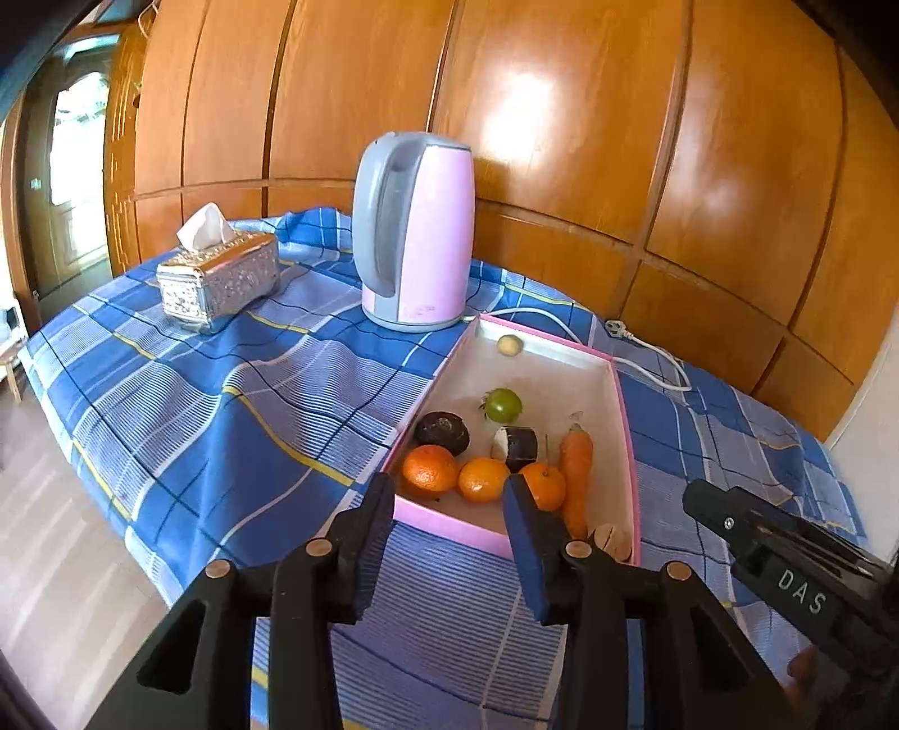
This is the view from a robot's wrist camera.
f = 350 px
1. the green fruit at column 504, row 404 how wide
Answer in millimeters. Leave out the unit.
36
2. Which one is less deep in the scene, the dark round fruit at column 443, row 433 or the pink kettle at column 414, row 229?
dark round fruit
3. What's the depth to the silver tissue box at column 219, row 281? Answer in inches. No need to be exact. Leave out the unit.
14
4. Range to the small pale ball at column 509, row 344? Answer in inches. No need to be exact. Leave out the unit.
16
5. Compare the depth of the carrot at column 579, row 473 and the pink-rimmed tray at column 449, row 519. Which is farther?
carrot
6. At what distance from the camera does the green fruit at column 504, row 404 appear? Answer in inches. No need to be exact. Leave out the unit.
12
